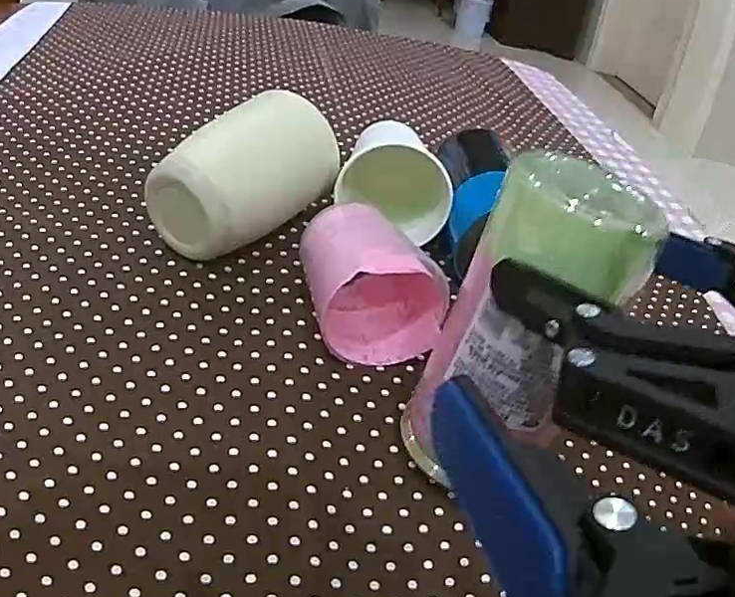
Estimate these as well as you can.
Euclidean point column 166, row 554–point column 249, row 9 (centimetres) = 101.5
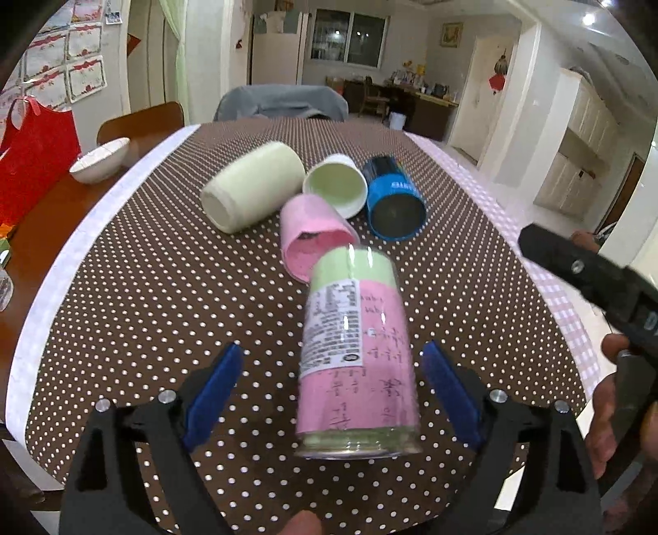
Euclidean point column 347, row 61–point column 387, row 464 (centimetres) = 527.5
